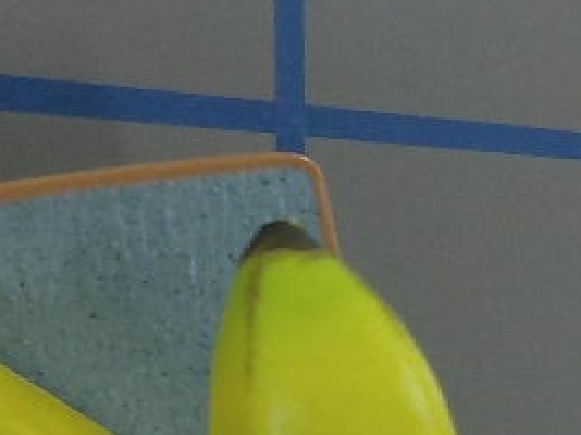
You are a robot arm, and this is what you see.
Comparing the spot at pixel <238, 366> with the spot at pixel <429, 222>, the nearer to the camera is the spot at pixel <238, 366>.
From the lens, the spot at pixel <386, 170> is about 0.341 meters away.
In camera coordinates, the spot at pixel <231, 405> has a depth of 0.132 meters.
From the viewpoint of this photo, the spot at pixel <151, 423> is 0.260 meters away.
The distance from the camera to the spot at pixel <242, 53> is 0.324 meters.
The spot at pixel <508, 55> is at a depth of 0.365 meters.
